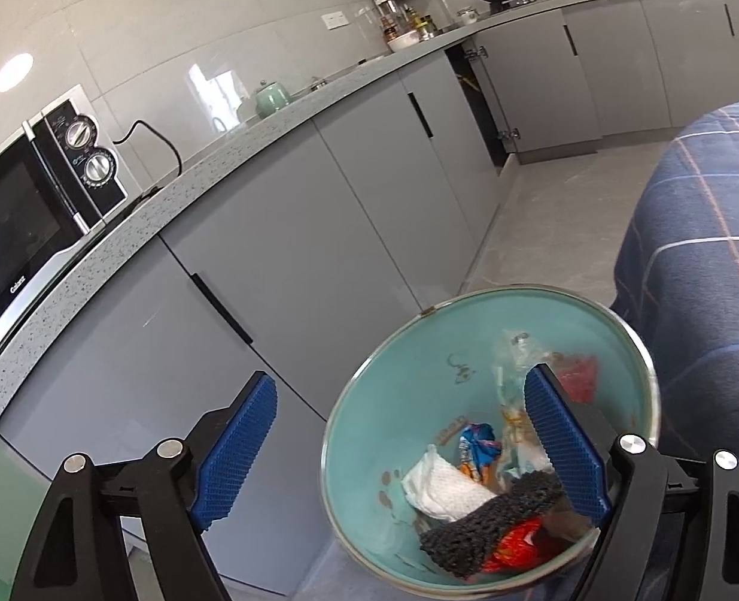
<question>What distance separates the point at column 686, row 106 from the camera? A rough figure will do.</question>
<answer>1044 mm</answer>
<question>From the camera, how far is the point at column 184, row 392? A rough figure will do.</question>
<answer>516 mm</answer>
<question>From the camera, how far is the point at column 231, row 40? A rough figure will do.</question>
<answer>1108 mm</answer>
<question>How much distance lies between the point at column 303, row 531 and the point at column 184, row 392, point to point? A rough figure will do.</question>
<answer>410 mm</answer>
<question>Give the range difference of the point at column 491, row 14 relative to the point at column 251, row 337. A rough figure will do.</question>
<answer>765 mm</answer>
<question>If I'm looking through this camera, how far away is the point at column 303, row 531? A rough figure will do.</question>
<answer>677 mm</answer>
